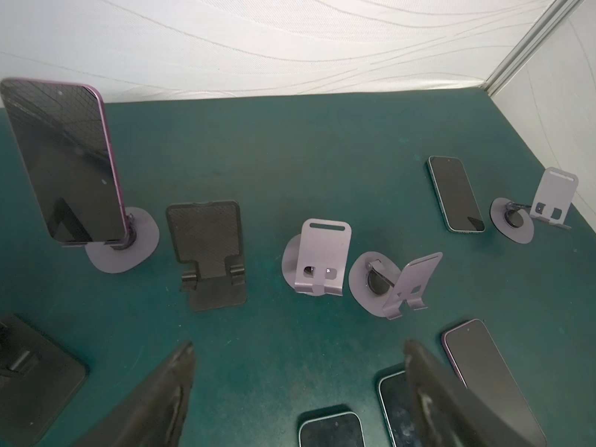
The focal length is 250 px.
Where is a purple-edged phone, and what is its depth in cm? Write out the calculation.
Location: (65, 155)
Endpoints: (28, 174), (109, 148)
Apparent size = √((109 - 28)² + (174 - 148)²) = 85 px
Actual size ≈ 7.6 cm
Depth = focal length · actual size / apparent size = 250 · 7.6 / 85 = 22.4 cm
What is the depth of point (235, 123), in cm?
45.2
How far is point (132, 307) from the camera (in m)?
0.300
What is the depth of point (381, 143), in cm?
49.0
